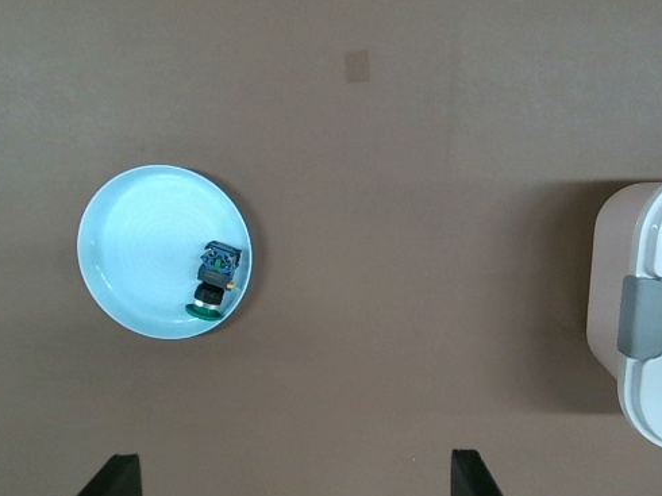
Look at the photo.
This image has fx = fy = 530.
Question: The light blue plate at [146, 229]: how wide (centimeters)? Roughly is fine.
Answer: 18 cm

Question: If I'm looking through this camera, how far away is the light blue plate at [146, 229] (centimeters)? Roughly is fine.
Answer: 56 cm

